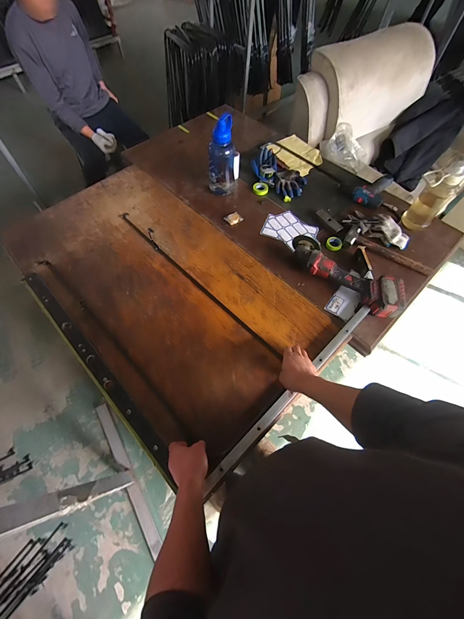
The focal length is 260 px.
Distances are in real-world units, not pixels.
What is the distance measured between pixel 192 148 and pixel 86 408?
1456mm

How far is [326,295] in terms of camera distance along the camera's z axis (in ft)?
2.86

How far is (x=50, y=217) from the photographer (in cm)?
105.5

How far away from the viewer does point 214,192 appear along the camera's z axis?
1.12 m

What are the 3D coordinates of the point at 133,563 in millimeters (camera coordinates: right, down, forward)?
(-425, 1097, 1123)

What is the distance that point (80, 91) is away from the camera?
1694mm

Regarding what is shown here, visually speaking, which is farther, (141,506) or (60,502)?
(141,506)

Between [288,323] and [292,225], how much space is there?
0.45m

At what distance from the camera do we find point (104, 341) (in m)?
0.79

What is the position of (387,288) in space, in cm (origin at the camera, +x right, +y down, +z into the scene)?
(48.1, -6.6, 80.3)

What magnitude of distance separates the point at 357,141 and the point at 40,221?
1.83m

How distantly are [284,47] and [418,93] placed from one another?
1.06m

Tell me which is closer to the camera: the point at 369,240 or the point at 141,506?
the point at 369,240

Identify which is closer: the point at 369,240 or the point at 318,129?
the point at 369,240

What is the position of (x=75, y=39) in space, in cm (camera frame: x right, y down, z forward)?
(-94.5, -162.8, 156.8)

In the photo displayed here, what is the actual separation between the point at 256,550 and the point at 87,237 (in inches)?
42.07

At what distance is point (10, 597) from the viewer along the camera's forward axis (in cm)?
73.3

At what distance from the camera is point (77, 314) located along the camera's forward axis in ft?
2.72

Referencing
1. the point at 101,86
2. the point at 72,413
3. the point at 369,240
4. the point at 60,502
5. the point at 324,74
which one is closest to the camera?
the point at 60,502

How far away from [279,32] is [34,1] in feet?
5.24

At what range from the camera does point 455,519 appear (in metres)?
0.23

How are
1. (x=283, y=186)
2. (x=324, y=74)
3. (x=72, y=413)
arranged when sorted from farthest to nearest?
(x=324, y=74) → (x=72, y=413) → (x=283, y=186)

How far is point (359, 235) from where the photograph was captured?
981 mm
